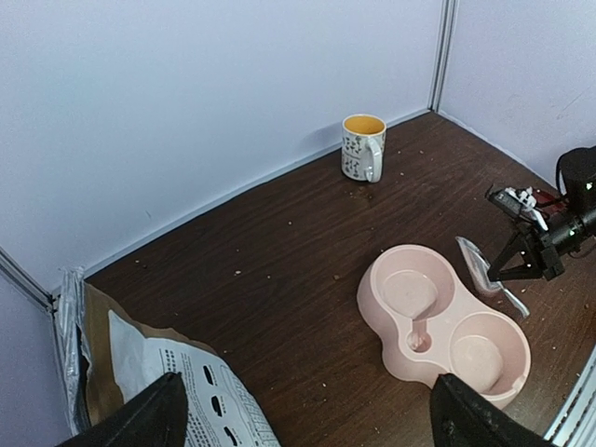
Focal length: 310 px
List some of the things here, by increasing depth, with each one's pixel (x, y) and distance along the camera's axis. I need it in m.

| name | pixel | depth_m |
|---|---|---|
| pink plastic pet bowl | [428, 325] | 0.388 |
| white mug | [363, 135] | 0.566 |

